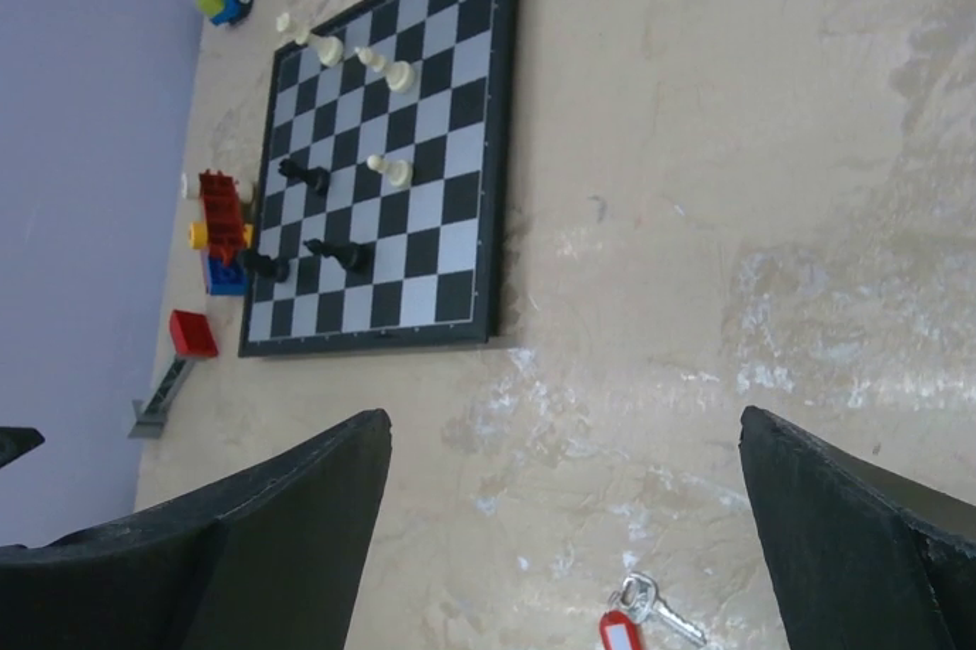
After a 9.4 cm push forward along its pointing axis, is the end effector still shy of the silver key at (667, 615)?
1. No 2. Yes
1
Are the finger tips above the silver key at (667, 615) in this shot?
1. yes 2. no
1
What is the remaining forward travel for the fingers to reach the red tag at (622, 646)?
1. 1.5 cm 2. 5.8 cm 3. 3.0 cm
3
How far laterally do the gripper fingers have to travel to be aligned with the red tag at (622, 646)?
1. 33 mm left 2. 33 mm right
2
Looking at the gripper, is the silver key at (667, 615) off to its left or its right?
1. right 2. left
1
